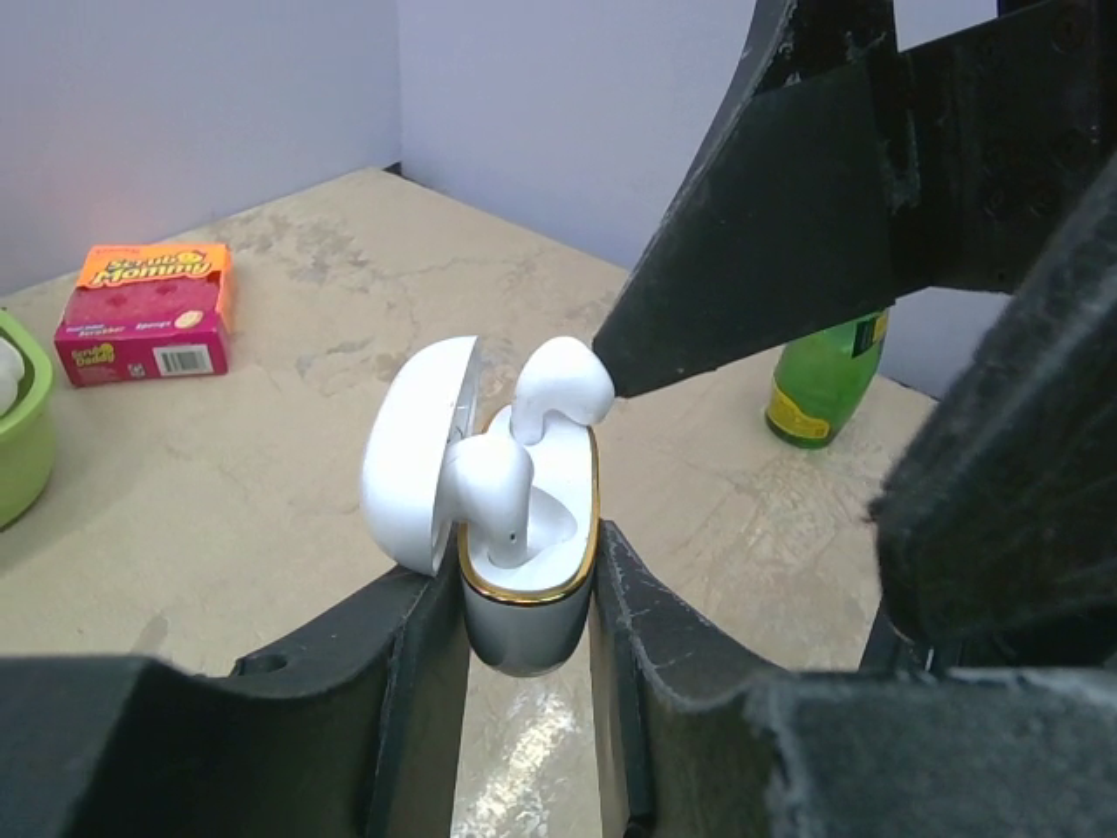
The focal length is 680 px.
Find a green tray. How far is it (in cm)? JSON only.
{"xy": [25, 426], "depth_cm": 36.3}
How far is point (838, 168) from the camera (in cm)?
13.4
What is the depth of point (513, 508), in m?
0.10
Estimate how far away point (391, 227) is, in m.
0.73
